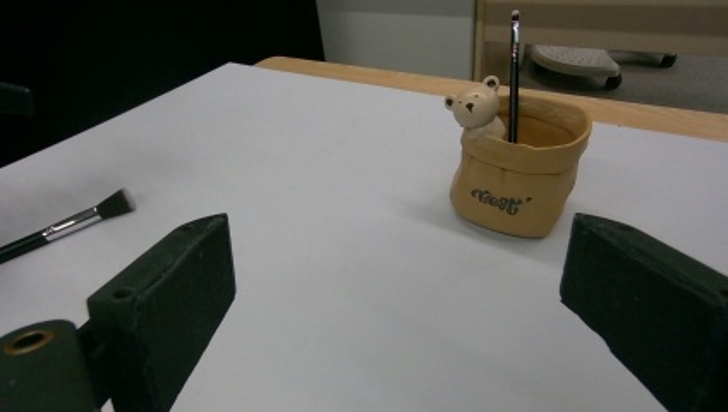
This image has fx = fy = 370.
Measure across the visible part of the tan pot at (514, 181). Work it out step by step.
True size ≈ 9.7 cm
Opposite edges: (498, 231), (536, 99)
Apparent size = √((536 − 498)² + (231 − 99)²) = 137 px
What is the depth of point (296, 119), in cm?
45.9
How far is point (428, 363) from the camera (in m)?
0.205
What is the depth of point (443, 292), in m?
0.238
